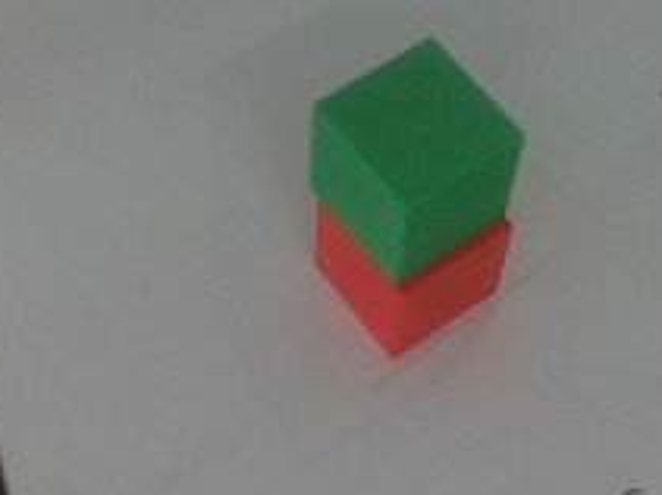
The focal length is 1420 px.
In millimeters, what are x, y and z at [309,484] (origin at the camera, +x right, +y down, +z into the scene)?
(-7, 83, 508)

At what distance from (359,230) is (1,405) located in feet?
0.489

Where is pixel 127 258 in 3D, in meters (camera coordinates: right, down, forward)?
(-0.079, 0.004, 0.557)

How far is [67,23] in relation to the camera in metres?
0.618

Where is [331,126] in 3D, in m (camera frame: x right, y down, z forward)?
(0.000, -0.039, 0.453)

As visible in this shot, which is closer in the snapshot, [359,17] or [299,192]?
[299,192]

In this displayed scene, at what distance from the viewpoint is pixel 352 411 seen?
52.2 cm

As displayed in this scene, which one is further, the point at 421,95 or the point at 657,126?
the point at 657,126

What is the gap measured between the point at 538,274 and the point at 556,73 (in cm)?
10.1

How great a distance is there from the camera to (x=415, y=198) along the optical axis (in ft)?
1.445

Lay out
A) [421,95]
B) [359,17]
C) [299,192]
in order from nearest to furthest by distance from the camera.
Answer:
[421,95], [299,192], [359,17]

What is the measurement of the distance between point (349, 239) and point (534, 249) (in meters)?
0.092

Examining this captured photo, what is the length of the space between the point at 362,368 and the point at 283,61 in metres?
0.150

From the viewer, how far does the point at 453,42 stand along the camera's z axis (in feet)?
2.008

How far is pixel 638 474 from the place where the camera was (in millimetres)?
506

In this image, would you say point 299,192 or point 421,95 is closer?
point 421,95

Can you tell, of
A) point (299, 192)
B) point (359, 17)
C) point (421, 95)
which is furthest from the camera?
point (359, 17)

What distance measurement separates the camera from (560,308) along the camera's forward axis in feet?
1.778

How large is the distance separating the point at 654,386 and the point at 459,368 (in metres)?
0.073

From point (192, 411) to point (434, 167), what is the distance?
0.142 meters

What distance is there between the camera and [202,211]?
568 millimetres

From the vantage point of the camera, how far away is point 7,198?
571 millimetres

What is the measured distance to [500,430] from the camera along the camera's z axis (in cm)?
51.6
